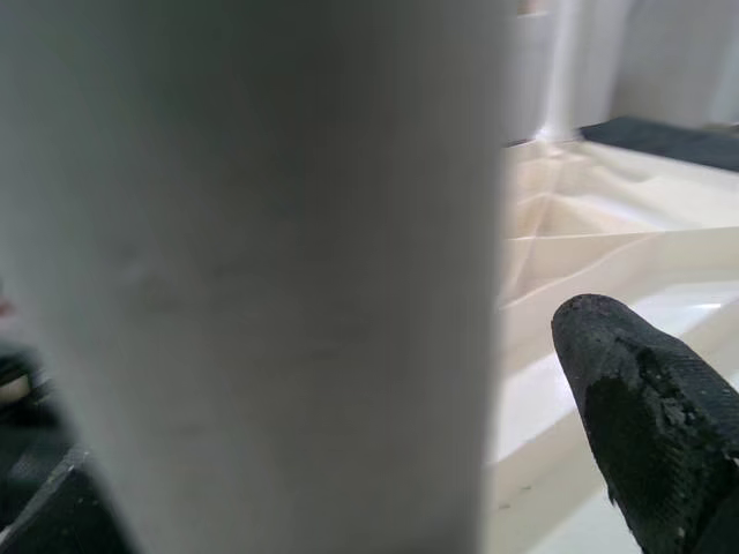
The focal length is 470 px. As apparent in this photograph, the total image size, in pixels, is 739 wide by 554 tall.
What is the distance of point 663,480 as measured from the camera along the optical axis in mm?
62

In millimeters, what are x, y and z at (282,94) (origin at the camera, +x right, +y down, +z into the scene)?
(-11, -23, 59)

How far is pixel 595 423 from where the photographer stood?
73mm

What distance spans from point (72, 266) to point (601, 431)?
0.278ft

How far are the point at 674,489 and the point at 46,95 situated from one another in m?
0.097

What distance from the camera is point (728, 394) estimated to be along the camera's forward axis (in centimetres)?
6.1

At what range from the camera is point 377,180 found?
70mm

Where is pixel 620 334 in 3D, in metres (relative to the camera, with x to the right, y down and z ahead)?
(0.041, 0.010, 0.077)

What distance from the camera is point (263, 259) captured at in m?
0.062

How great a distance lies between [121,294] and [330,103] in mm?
40

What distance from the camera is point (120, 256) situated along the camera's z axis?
0.214ft

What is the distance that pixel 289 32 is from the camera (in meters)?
0.059

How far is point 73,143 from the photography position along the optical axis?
0.062 meters

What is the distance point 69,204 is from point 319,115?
1.47 inches

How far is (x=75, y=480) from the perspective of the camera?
0.061 meters

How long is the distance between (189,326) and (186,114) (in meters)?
0.028

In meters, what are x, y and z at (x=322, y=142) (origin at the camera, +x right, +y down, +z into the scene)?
(-0.006, -0.017, 0.063)
